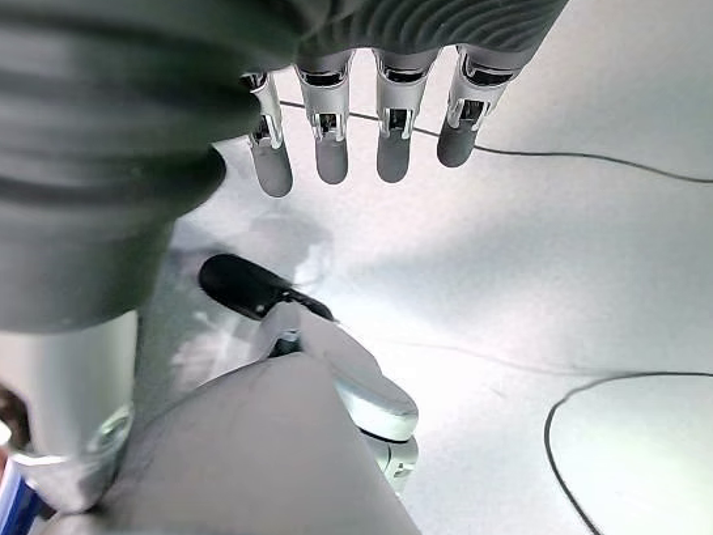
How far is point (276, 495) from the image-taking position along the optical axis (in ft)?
0.409

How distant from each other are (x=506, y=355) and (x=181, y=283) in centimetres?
48.5

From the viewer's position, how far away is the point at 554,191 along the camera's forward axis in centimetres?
65.6

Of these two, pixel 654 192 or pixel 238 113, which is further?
pixel 654 192

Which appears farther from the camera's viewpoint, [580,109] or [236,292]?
[580,109]

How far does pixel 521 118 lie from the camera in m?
0.652

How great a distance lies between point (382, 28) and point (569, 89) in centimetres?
72.1

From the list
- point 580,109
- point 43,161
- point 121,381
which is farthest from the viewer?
point 580,109

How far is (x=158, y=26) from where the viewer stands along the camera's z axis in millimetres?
46

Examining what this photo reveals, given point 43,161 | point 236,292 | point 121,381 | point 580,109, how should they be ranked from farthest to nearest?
point 580,109 → point 236,292 → point 121,381 → point 43,161

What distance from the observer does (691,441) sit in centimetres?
65.8

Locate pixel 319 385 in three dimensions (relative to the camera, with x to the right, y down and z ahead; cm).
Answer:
(-1.7, 5.6, 19.5)

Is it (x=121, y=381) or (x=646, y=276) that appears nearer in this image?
(x=121, y=381)

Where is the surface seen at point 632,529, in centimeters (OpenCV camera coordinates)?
(43.3, 41.1, 64.6)

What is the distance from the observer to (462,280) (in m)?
0.625

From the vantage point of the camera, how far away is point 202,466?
12.6 cm

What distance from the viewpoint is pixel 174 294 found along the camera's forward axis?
22.26 inches

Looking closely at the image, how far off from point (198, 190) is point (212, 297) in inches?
20.20

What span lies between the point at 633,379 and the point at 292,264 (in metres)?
0.556

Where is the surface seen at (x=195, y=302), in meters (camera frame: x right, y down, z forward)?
(-0.221, 0.049, 0.568)

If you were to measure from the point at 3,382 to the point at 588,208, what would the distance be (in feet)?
2.430

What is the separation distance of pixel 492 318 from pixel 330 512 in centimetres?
54.3

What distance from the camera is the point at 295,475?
0.135 meters
